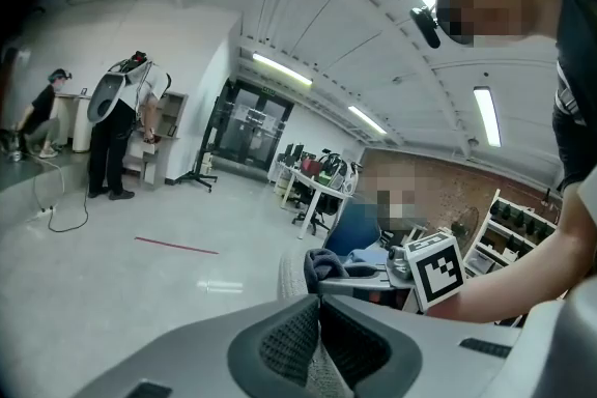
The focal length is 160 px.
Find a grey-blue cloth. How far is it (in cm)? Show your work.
Location: (322, 263)
Endpoints: (305, 275), (338, 258)
Size in pixels = √((338 − 305)² + (275 − 258)²) = 37 px
True size ≈ 5.1 cm
Depth = focal length × true size ÷ size in pixels = 160 × 5.1 ÷ 37 = 22.1 cm
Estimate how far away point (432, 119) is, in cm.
253.8
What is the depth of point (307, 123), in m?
4.65
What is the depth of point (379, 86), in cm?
239.0
